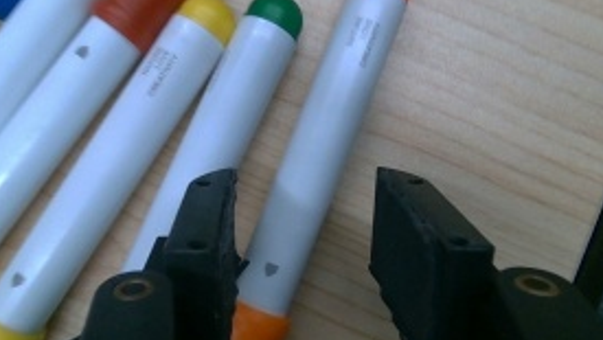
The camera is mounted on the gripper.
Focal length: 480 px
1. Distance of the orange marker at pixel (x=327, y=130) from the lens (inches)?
Roughly 4.4 in
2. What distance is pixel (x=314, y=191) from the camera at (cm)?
Roughly 11.3 cm
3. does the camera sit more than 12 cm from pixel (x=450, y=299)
No
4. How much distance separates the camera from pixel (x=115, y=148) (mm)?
Roughly 108 mm
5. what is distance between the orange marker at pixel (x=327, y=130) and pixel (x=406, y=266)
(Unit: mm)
Roughly 43 mm
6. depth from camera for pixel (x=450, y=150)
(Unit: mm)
Roughly 127 mm
